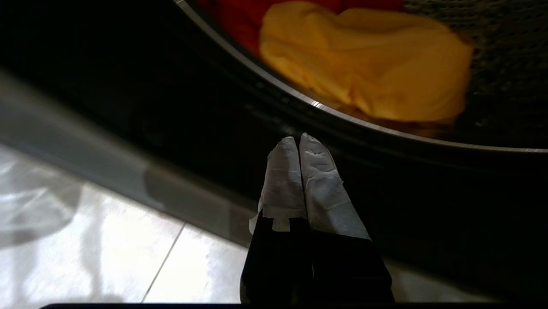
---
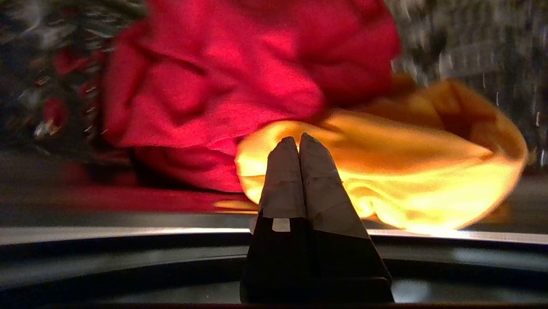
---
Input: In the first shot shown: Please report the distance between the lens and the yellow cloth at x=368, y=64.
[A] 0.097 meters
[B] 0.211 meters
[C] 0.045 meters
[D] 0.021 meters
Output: B
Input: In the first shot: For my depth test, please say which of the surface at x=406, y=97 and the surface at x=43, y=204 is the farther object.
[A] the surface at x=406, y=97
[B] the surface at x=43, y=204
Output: B
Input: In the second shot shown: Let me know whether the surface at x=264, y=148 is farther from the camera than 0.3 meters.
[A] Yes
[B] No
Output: B
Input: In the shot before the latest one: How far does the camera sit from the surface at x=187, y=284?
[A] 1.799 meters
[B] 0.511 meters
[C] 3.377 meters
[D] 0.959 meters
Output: B
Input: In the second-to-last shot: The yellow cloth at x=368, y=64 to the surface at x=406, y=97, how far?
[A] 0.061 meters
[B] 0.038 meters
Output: B
